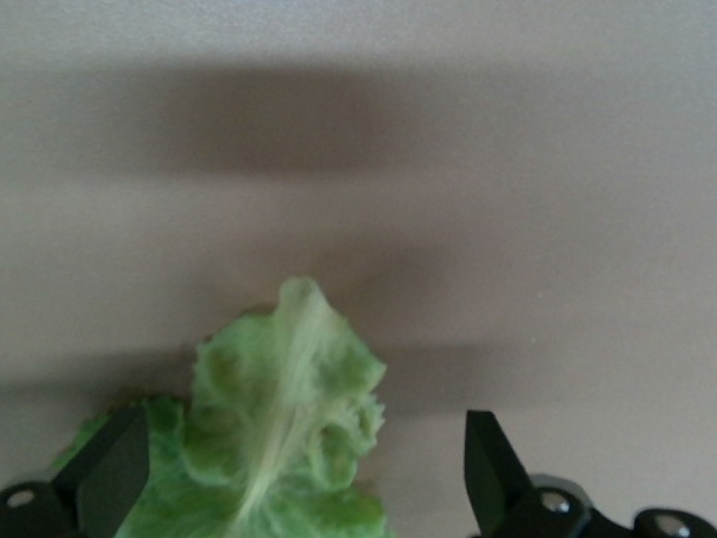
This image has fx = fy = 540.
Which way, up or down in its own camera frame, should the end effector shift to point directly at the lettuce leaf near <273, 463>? down
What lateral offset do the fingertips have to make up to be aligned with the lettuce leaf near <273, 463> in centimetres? 1.1 to the left
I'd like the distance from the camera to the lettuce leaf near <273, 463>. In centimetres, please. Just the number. 16.2
